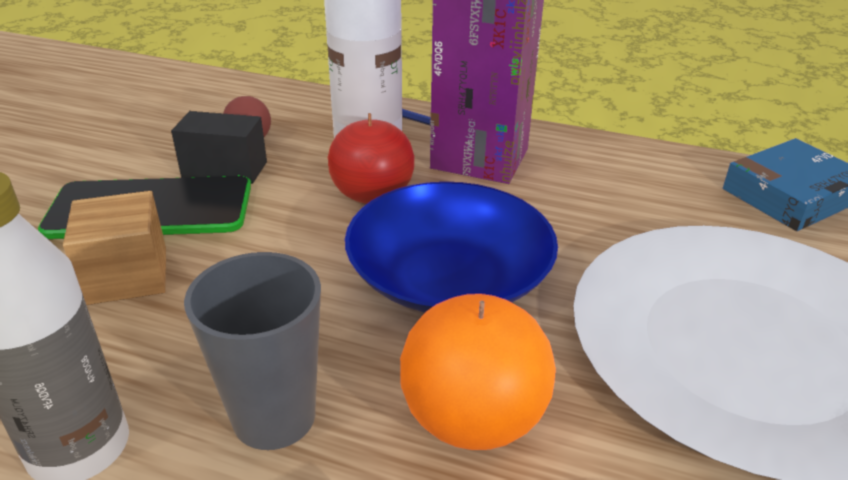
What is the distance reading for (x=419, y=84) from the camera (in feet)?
7.814

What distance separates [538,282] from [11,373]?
0.289 meters

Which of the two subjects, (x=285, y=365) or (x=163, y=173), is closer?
(x=285, y=365)

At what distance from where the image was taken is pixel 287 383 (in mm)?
359

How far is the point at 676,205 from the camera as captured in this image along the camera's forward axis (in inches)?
23.13

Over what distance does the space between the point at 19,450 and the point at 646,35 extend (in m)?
2.762

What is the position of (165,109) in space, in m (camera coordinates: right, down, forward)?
(-0.255, -0.129, 0.717)

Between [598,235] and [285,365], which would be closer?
[285,365]

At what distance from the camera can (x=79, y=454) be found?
1.193 ft

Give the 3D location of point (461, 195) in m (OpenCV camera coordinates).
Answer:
(0.028, -0.034, 0.550)

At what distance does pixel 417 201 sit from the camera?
547 millimetres

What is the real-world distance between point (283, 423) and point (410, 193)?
0.220 meters

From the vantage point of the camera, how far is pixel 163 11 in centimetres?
291.9

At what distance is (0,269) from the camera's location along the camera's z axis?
30.2cm

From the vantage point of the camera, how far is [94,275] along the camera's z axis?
470mm

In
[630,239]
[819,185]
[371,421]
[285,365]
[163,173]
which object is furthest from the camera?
[163,173]

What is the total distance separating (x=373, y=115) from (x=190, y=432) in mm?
300
